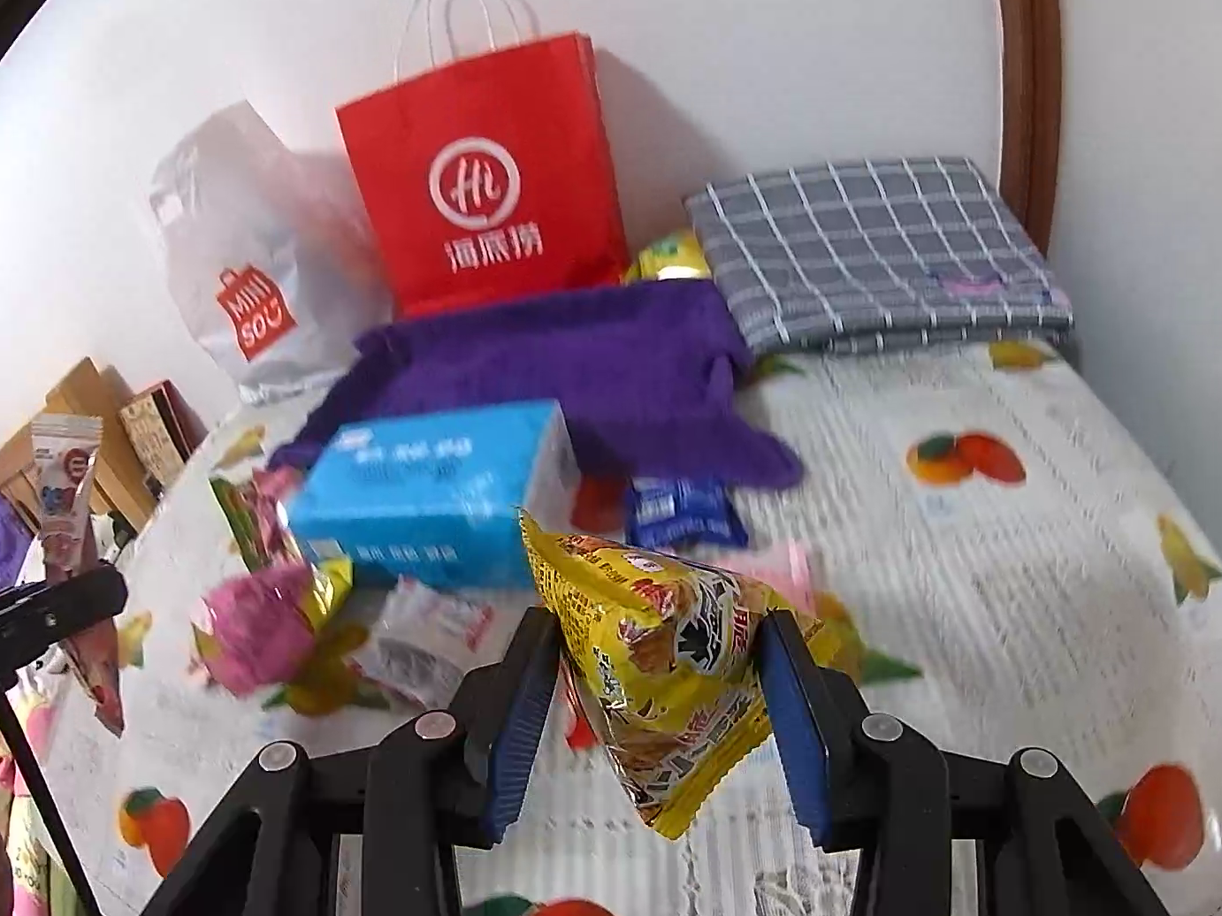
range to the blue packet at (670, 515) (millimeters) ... 278
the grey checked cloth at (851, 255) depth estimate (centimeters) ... 44.2
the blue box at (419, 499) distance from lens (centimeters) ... 25.1
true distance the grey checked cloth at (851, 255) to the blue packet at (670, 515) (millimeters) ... 324
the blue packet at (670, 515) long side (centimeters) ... 5.9
